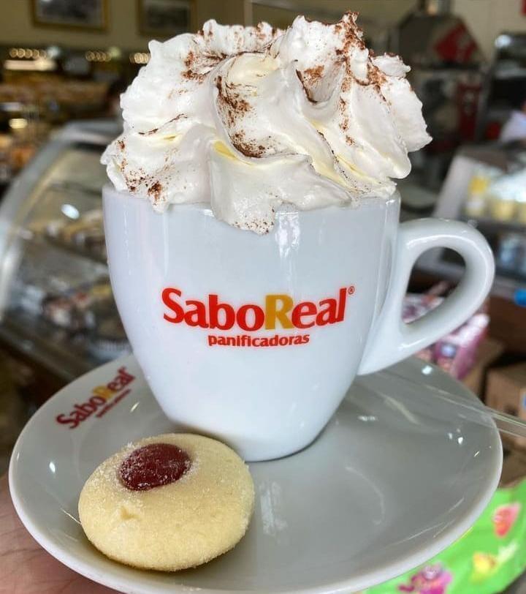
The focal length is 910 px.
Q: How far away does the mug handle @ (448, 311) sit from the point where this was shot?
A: 27.9 centimetres
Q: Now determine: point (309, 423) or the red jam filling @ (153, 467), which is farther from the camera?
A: Point (309, 423)
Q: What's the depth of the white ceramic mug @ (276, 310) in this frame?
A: 24.1 centimetres
